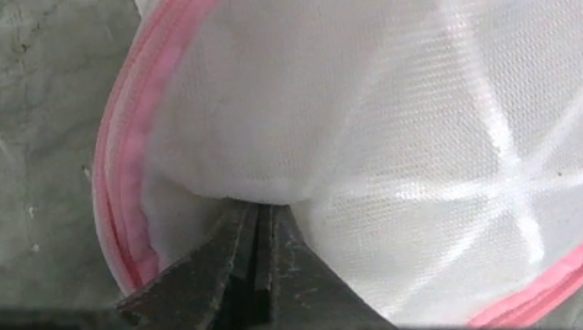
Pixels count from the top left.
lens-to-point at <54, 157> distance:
5 in.
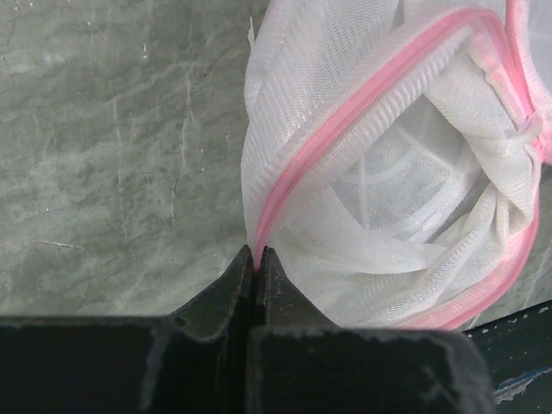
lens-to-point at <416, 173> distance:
8 in.
